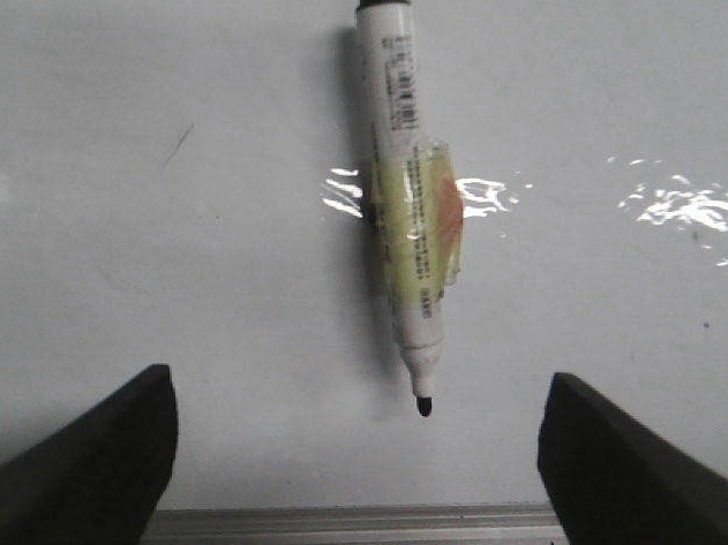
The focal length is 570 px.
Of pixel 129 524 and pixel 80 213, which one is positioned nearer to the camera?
pixel 129 524

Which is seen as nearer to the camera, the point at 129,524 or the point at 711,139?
the point at 129,524

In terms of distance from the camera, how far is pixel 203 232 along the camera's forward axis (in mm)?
187

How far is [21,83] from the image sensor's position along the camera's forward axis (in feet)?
0.557

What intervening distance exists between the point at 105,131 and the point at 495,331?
0.484 ft

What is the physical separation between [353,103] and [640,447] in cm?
13.5

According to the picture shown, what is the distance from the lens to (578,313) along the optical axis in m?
0.212

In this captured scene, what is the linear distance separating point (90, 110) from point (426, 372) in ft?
0.434

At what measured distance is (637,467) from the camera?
3.34 inches

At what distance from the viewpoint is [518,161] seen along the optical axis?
0.646 feet

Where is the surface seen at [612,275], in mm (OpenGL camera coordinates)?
(91, -1, -211)

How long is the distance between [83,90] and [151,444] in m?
0.121

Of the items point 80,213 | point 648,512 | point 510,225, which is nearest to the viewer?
point 648,512

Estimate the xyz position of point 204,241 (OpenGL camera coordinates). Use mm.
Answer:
(-52, 10, -187)

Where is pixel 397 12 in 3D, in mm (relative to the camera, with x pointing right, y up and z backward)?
(9, 72, -155)

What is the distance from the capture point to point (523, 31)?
187mm

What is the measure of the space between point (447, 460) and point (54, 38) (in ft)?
0.632

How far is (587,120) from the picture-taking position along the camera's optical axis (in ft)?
0.647

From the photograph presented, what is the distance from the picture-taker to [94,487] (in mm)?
83

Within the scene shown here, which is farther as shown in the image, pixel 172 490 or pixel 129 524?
pixel 172 490

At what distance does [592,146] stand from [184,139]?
0.139 metres

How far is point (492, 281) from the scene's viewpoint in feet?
0.673

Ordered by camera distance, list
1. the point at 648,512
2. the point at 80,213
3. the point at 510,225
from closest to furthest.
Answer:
the point at 648,512 → the point at 80,213 → the point at 510,225
